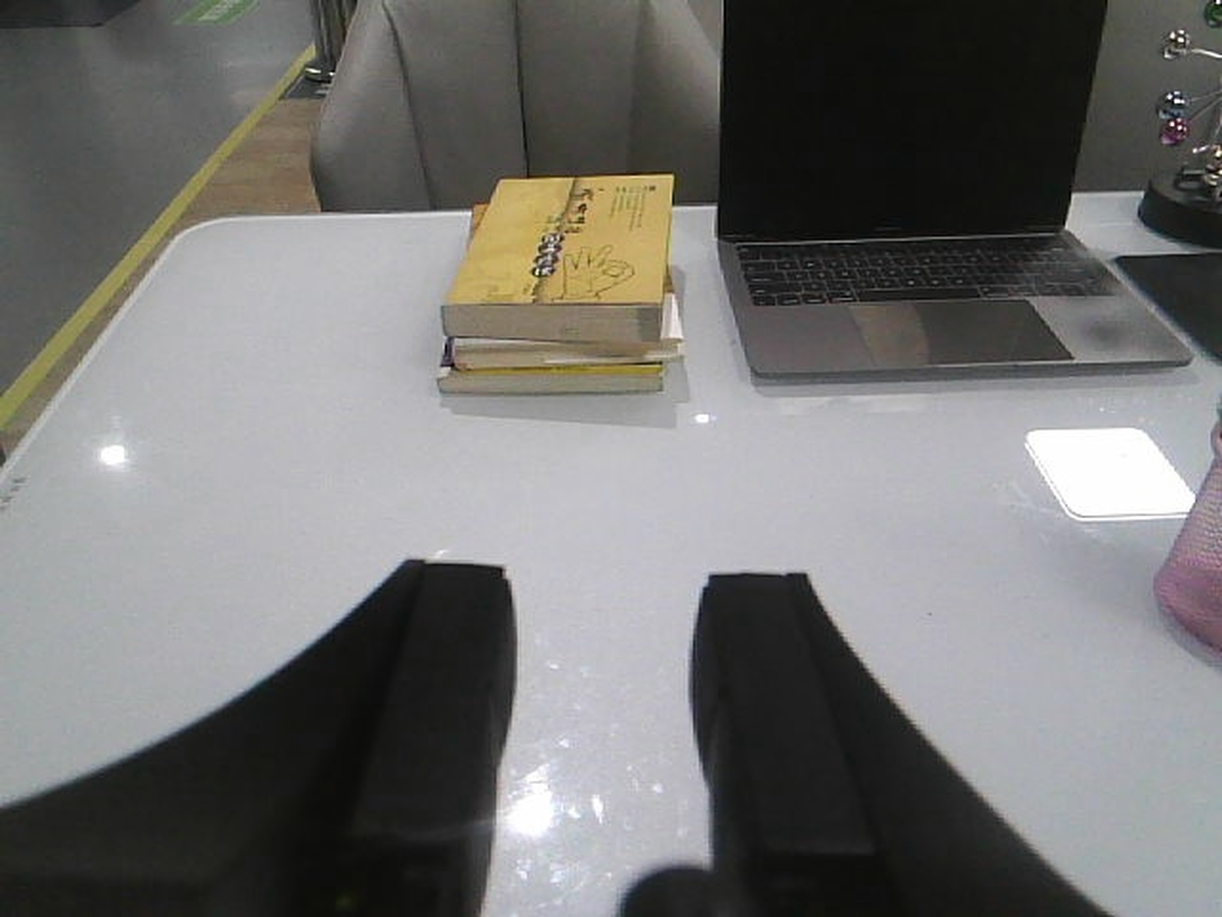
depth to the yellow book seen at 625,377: 62.9 cm
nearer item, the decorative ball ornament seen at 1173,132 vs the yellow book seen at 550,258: the yellow book
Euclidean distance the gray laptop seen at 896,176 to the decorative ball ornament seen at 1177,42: 24.1 cm
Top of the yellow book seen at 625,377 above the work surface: 1.6 cm
